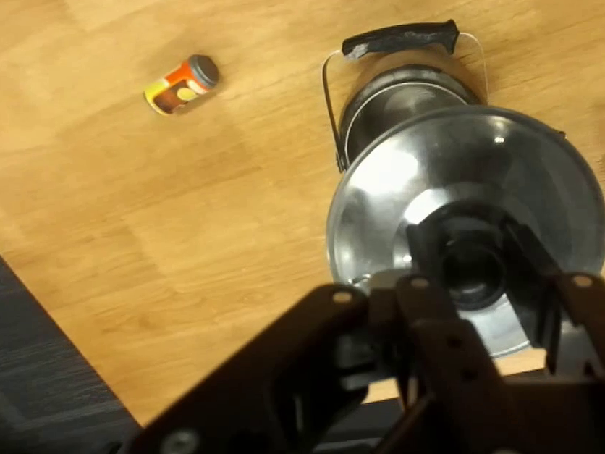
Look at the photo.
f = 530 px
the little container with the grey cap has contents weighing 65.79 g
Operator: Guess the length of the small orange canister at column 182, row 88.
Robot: 2.4 inches
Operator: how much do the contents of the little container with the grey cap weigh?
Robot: they weigh 65.79 g.
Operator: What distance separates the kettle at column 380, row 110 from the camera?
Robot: 14.0 inches
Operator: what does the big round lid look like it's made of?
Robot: shiny metal, with a black knob
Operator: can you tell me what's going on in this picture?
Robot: a dark gripper is over a shiny round lid with a black knob, which partly covers a metal pot with a wire handle. a small orange and yellow container with a grey cap lies on the light wood-look surface nearby. there's a dark area past the edge of the surface at the lower left.
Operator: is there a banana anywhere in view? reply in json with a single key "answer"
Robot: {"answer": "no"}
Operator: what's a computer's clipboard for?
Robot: it temporarily holds whatever you cut or copy so you can paste it somewhere else.
